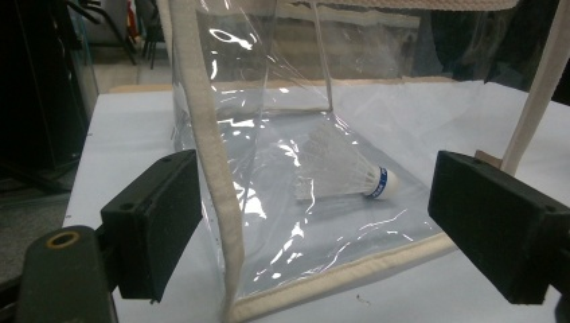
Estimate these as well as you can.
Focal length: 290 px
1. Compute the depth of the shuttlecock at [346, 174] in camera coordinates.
10.7 in
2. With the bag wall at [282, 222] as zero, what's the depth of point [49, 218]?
37.8 in
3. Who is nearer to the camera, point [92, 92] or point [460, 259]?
Point [460, 259]
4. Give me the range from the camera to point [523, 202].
2.7 in
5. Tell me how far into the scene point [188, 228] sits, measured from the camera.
3.7 in
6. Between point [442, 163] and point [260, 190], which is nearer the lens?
Point [442, 163]
